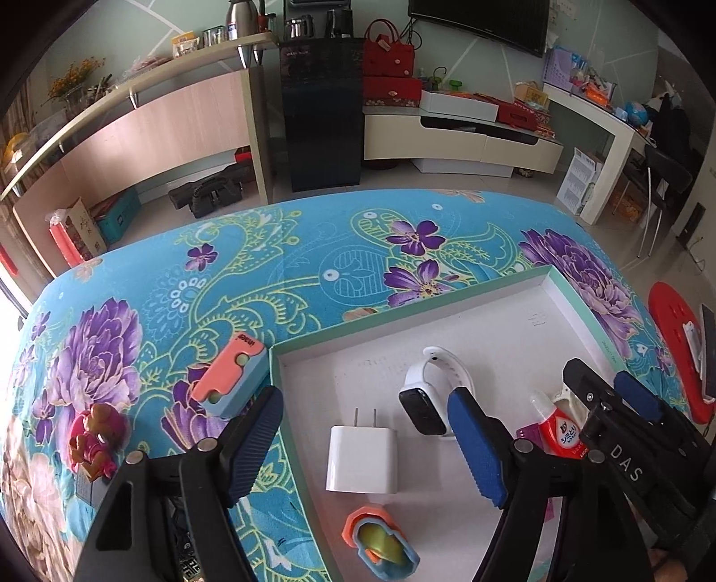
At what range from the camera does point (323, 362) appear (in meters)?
0.21

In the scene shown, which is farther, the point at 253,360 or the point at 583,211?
the point at 583,211

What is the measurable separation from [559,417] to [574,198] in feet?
5.68

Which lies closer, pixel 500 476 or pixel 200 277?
pixel 500 476

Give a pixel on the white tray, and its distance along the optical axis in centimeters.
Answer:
(404, 312), 21.5 centimeters

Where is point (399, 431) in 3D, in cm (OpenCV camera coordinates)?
(2.5, 8.2, 18.0)

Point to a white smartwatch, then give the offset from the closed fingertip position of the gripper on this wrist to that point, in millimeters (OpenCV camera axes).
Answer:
(429, 394), offset (40, 12, 26)

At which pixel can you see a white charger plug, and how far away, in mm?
(362, 460), 145 mm

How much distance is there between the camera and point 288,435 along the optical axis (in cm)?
16.0

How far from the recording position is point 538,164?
1.27 m

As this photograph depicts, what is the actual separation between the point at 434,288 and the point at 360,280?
7.2 cm

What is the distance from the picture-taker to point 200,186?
2.489 ft

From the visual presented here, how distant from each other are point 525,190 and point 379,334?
5.465ft

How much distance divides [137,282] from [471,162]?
1.56 meters

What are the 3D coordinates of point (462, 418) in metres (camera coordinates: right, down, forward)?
(0.037, 0.038, 0.092)

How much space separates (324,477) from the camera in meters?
0.16

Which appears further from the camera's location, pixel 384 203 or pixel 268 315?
pixel 384 203

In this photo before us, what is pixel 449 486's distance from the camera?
0.15 meters

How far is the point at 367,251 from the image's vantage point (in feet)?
0.93

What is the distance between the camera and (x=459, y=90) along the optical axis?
1115 mm
